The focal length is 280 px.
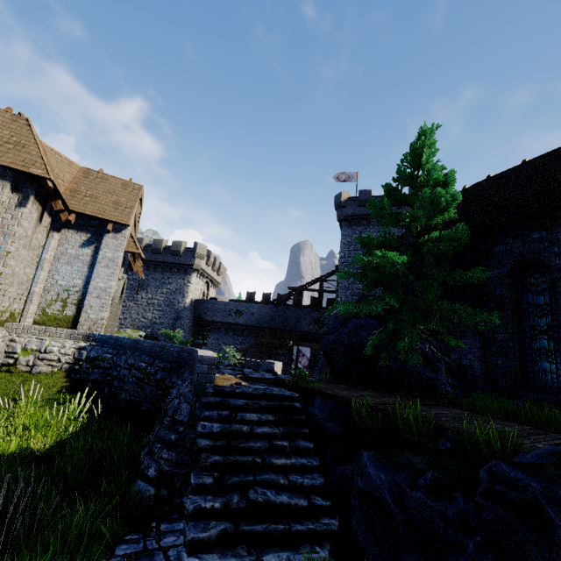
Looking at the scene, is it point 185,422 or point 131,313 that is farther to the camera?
point 131,313

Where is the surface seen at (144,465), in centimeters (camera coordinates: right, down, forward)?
(-256, 347, 528)

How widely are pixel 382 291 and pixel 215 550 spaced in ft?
31.7

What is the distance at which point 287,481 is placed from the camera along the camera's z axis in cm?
466

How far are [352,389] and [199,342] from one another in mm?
29329

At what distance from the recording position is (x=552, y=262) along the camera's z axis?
830 centimetres

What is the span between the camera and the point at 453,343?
7395 mm

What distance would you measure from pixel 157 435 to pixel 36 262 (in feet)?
36.6

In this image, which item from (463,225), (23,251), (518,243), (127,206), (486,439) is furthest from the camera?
(127,206)

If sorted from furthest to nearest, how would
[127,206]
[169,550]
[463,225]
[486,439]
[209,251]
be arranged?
[209,251] > [127,206] > [463,225] > [169,550] > [486,439]

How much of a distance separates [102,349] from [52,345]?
1.83 metres

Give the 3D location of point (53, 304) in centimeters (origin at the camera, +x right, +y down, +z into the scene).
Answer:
(-1016, 108, 1253)

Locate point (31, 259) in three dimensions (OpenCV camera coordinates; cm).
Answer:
(-1030, -89, 1162)

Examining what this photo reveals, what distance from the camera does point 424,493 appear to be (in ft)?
10.5

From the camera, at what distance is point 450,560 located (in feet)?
9.31

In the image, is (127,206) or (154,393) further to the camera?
(127,206)

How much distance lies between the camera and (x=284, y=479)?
468 centimetres

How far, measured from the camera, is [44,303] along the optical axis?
488 inches

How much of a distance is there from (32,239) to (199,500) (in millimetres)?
12369

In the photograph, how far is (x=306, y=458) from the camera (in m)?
5.18

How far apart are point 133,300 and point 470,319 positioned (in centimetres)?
3555

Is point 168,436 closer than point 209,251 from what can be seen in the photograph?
Yes

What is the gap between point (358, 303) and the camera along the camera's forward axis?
33.0ft
